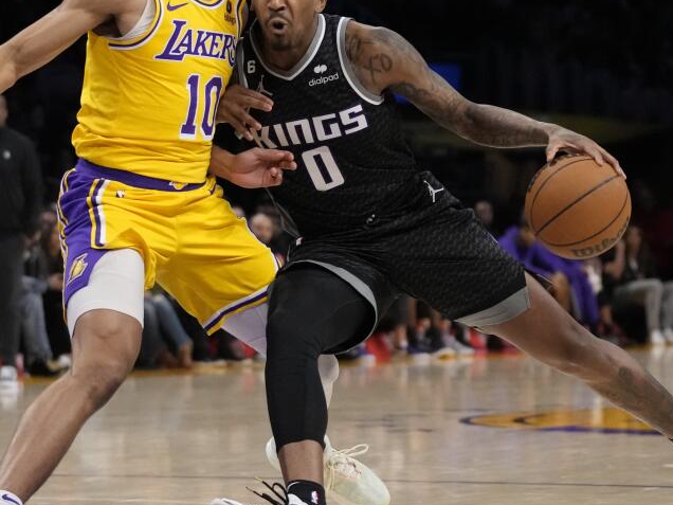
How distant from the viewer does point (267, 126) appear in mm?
5192

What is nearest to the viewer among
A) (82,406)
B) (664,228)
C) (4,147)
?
(82,406)

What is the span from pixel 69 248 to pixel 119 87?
18.1 inches

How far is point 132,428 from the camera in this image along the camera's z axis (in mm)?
9366

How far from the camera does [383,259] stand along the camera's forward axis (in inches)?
203

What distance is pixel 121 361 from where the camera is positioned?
4712 millimetres

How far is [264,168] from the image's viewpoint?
16.8ft

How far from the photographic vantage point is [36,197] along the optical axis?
41.7ft

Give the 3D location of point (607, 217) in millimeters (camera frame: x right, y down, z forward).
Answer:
(734, -95, 5088)

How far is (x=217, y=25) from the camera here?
5.13m

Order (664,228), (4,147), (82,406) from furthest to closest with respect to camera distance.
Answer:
(664,228) > (4,147) > (82,406)

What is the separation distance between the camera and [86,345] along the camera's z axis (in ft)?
15.4

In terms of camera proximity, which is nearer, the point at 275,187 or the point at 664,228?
the point at 275,187

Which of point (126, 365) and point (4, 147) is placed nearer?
point (126, 365)

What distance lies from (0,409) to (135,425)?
4.64 ft

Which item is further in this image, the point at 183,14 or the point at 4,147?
the point at 4,147

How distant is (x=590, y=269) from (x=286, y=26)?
14046 mm

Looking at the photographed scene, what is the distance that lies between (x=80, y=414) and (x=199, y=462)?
117 inches

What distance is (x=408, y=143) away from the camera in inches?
215

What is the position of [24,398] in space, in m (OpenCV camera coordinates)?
(-1.95, 0.92, 11.64)

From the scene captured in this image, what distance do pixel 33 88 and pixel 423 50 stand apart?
630 centimetres

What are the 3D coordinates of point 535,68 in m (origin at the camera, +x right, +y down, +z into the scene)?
(2.73, -2.52, 25.65)

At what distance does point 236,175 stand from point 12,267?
7730 millimetres
